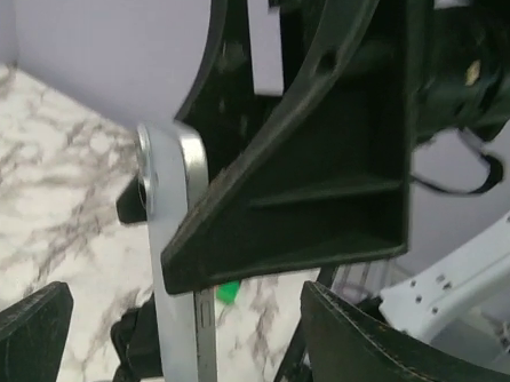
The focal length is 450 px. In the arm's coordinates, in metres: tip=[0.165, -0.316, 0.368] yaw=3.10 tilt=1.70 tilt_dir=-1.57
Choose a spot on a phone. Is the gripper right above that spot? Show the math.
Phone: at (170, 150)
Where the gripper would land: (185, 292)
Error right in the picture: about -0.014 m
Error up in the picture: about 0.033 m
Picture right, in the arm's axes = (cos(yaw), sin(yaw)) = (cos(3.10), sin(3.10)) = (-0.999, 0.042)
Picture up, in the arm's axes = (-sin(yaw), cos(yaw)) = (-0.042, -0.999)
Move = error right * picture right + error up * picture up = -0.014 * (-0.999, 0.042) + 0.033 * (-0.042, -0.999) = (0.013, -0.034) m
Target = tip + move = (0.165, -0.316) + (0.013, -0.034) = (0.178, -0.350) m
Distance to move = sqrt(0.013^2 + (-0.034)^2) = 0.036 m
Lined up (within 0.02 m)? 0.036 >= 0.02, so no
